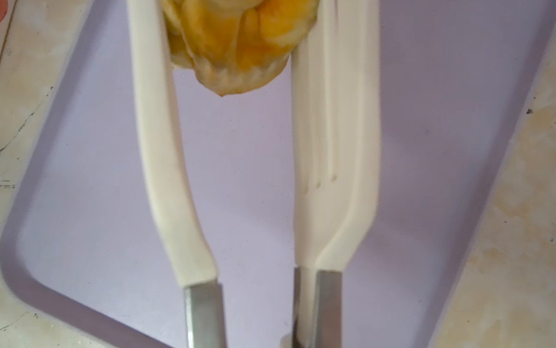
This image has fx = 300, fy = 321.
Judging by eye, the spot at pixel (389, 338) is 181 millimeters from the camera.
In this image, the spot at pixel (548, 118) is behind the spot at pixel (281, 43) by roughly 115 millimeters.
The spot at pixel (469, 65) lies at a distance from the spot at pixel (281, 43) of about 166 millimeters.
